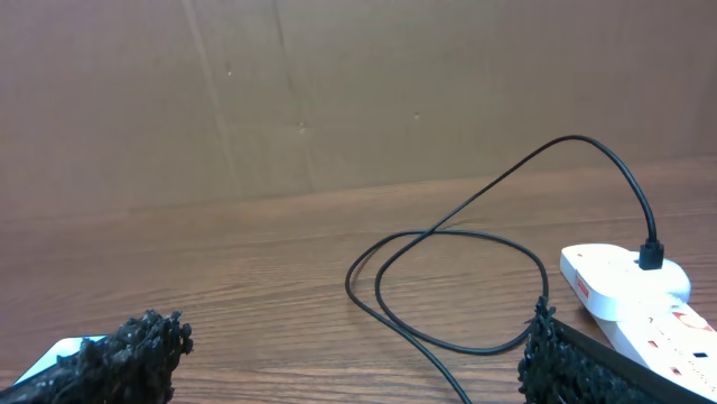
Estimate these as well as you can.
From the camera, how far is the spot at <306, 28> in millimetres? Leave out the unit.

549

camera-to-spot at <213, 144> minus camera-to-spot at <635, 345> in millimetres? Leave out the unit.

386

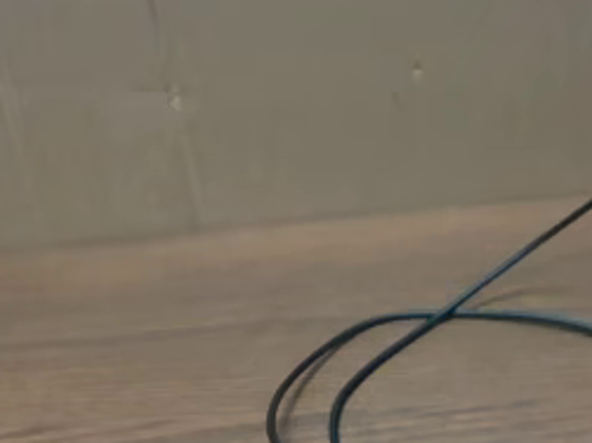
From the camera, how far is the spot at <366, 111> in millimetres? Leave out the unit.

605

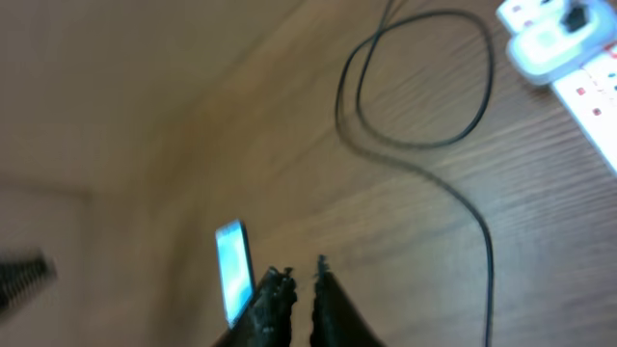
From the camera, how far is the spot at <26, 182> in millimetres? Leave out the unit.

901

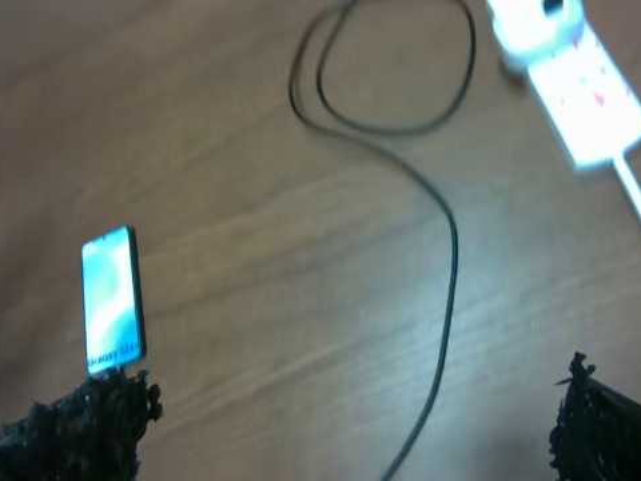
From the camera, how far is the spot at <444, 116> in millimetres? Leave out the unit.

414

